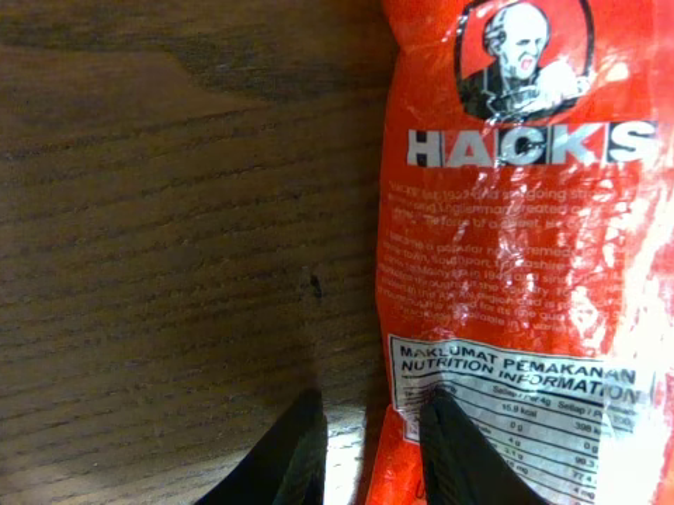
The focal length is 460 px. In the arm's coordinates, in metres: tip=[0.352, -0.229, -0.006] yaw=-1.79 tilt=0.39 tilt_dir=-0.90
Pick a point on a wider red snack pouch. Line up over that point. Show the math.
Wider red snack pouch: pixel (570, 104)
Where the gripper would land: (360, 405)
Error right in the image ~ 0.026 m
Error up in the image ~ 0.060 m
Image right, in the arm's axes = (cos(yaw), sin(yaw)) = (cos(-1.79), sin(-1.79)) = (-0.217, -0.976)
Image up, in the arm's axes = (-sin(yaw), cos(yaw)) = (0.976, -0.217)
Move = error right * image right + error up * image up = 0.026 * (-0.217, -0.976) + 0.060 * (0.976, -0.217) = (0.053, -0.038) m
New position = tip + move = (0.352, -0.229) + (0.053, -0.038) = (0.405, -0.267) m
Length of the move = sqrt(0.053**2 + (-0.038)**2) = 0.065 m
Lined up to begin with (within 0.02 m)? 0.065 >= 0.02, so no
